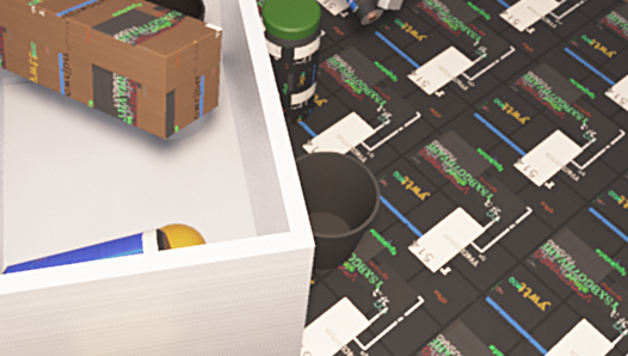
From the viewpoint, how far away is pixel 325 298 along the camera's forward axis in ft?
2.598

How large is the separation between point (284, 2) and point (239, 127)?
0.130 meters

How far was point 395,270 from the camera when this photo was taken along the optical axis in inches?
32.00

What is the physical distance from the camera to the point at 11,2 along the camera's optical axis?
2.180 feet

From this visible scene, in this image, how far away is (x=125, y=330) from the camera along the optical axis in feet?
2.009

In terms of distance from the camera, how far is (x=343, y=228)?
2.724ft

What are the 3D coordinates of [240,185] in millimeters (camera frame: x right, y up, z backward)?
(-73, -8, -852)

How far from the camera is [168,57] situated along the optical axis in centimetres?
60.6

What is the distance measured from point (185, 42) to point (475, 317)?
37.0 cm

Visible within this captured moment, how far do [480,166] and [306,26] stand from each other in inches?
9.48

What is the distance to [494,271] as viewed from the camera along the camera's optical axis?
81.9cm

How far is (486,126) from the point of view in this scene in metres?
0.918

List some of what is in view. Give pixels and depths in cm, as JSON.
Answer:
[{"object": "box", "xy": [104, 48], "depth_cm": 63.2}, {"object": "cup", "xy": [336, 203], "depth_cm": 82.7}]

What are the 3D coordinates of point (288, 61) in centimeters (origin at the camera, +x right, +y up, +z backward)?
(-2.4, 11.1, -81.5)
